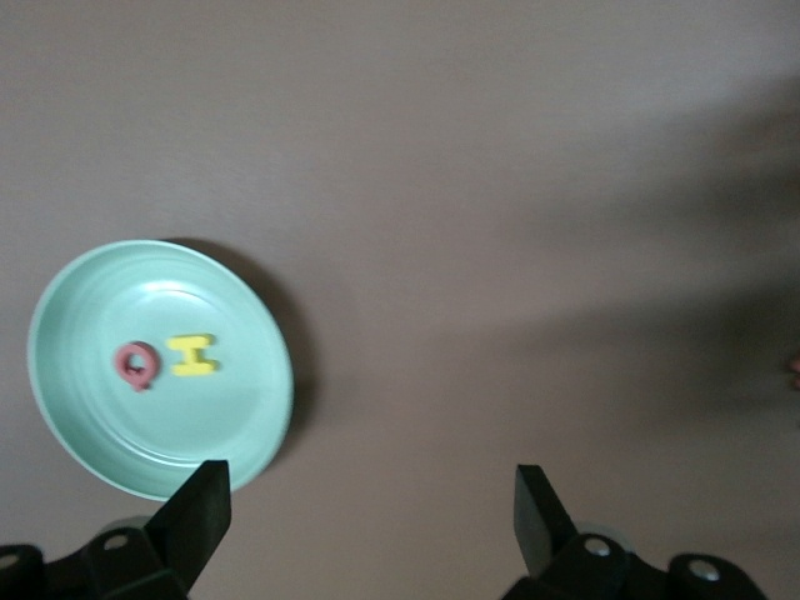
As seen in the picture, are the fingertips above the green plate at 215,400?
no
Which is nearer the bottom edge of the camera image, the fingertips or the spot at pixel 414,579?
the spot at pixel 414,579
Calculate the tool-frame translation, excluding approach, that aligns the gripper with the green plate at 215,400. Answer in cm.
13.4 centimetres to the left; 2.9 centimetres down
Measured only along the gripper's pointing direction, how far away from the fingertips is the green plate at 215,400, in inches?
8.0 inches
